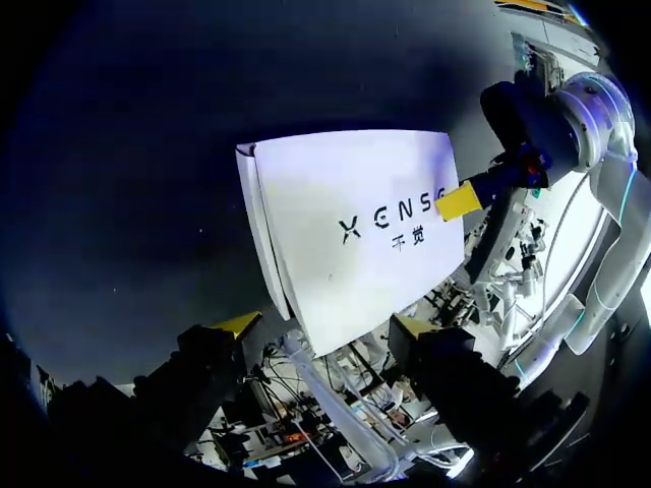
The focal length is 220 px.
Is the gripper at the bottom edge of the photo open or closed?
Open, with jaws apart
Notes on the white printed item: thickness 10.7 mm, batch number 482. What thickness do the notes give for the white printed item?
10.7 mm
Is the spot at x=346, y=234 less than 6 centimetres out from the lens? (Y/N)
N
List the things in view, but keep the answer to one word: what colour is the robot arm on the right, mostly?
White
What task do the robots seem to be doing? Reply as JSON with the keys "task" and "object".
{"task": "handling or folding", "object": "white printed cardboard"}
